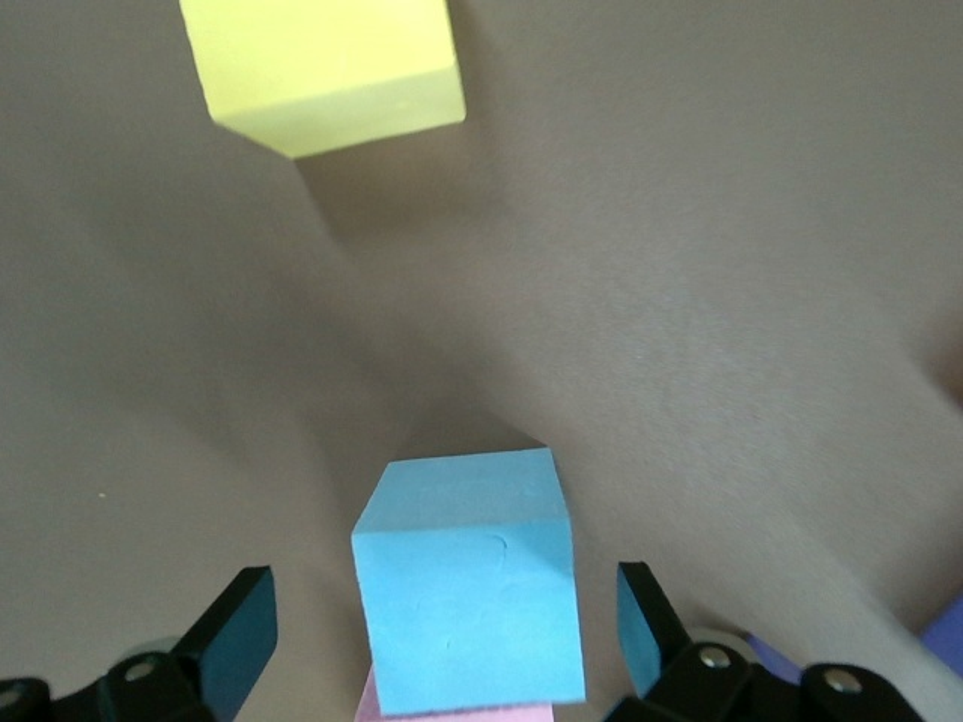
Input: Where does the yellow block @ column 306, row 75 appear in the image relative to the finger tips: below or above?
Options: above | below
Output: above
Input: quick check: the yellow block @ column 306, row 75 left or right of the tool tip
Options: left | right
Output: left
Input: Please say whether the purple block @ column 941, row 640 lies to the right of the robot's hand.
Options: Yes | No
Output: Yes
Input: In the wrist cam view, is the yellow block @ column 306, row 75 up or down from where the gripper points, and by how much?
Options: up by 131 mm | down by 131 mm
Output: up by 131 mm
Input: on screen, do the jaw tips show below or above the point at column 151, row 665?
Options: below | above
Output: above
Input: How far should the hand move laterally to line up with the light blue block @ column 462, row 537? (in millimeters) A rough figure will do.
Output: right by 5 mm
